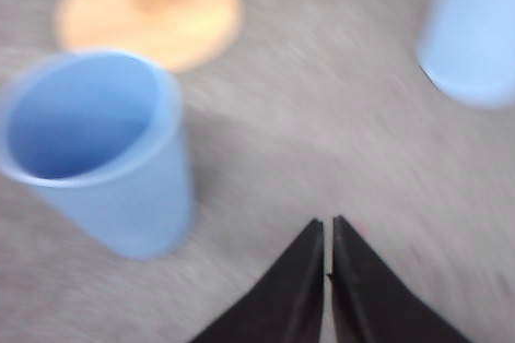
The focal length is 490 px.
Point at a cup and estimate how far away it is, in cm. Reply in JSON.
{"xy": [88, 129], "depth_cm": 28.7}
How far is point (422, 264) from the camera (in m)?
0.300
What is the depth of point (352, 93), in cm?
38.7
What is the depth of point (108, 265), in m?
0.299
